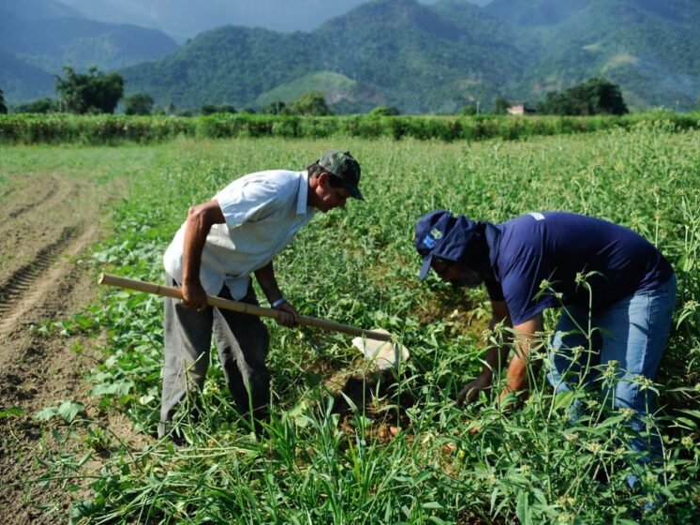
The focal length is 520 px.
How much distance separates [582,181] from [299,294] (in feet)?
9.88

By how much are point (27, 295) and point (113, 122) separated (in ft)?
88.4

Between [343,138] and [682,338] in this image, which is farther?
[343,138]

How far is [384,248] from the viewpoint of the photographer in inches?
223

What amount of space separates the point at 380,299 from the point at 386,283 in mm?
389

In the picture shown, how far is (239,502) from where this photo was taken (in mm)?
1977

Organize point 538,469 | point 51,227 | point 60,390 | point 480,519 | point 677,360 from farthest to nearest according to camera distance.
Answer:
point 51,227, point 60,390, point 677,360, point 480,519, point 538,469

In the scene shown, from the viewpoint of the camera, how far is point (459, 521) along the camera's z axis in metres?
2.14

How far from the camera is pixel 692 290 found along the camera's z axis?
2.66 m

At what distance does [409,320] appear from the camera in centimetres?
391

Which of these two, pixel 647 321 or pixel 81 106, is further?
pixel 81 106

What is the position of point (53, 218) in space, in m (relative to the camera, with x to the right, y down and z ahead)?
(-5.10, -0.75, 8.84)

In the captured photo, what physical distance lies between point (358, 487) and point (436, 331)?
1771 millimetres

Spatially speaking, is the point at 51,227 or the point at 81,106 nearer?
the point at 51,227

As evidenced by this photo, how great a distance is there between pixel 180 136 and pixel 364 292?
79.4ft

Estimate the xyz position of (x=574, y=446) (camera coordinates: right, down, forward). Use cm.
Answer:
(78, 64, 181)

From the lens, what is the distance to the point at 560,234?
2429 mm

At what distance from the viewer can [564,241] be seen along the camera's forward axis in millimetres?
2424

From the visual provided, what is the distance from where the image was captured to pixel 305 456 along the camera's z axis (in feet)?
8.12

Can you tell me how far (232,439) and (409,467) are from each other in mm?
1126

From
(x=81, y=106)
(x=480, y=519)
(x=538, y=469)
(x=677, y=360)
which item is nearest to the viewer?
(x=538, y=469)

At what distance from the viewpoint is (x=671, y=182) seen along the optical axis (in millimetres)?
3883

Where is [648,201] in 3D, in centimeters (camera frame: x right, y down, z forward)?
(217, -45, 382)
